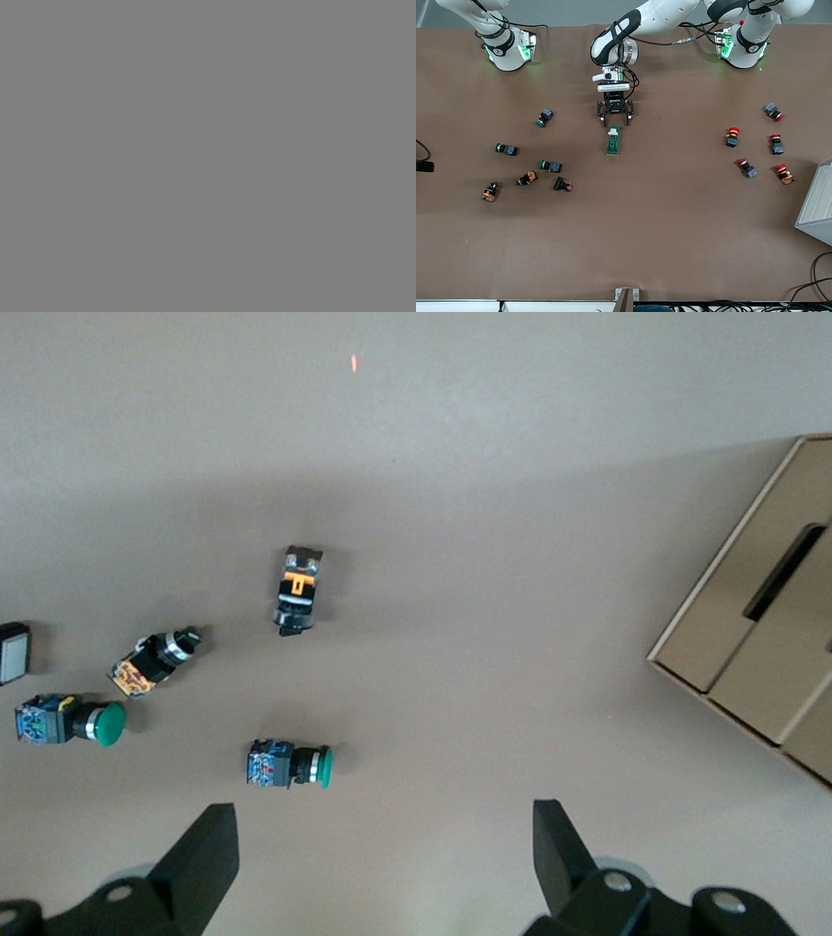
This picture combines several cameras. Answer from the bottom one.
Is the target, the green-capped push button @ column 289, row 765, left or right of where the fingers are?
left

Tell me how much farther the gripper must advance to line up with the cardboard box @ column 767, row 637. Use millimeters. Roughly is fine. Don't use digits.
two hundred twenty-seven millimetres

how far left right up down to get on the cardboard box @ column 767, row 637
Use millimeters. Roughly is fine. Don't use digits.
right: two hundred eighty-five millimetres / up: twenty-four millimetres

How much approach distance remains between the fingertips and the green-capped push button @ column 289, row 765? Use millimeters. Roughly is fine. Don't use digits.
three hundred two millimetres

